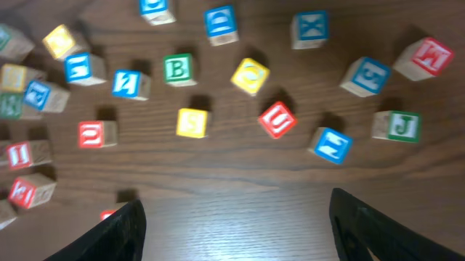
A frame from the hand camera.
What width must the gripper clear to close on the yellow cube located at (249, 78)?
My estimate is 0.03 m.
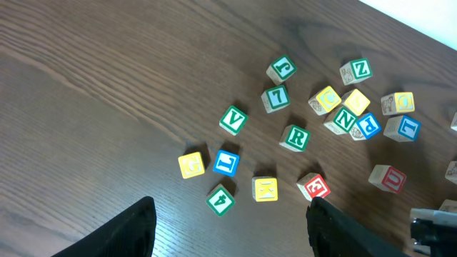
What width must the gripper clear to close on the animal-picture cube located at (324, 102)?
My estimate is 0.04 m.
